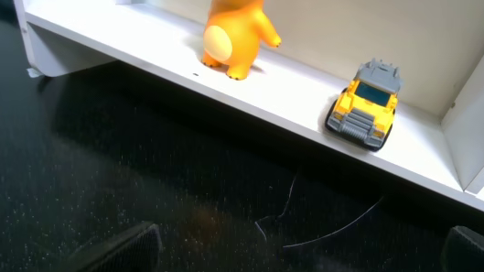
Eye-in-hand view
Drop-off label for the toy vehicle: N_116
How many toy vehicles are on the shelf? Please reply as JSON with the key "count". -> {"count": 1}
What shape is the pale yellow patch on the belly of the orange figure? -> Roughly oval
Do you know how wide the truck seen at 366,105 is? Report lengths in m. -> 0.05 m
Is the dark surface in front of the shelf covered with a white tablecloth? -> No, it's bare.
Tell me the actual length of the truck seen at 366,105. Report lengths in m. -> 0.09 m
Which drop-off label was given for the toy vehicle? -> N_116
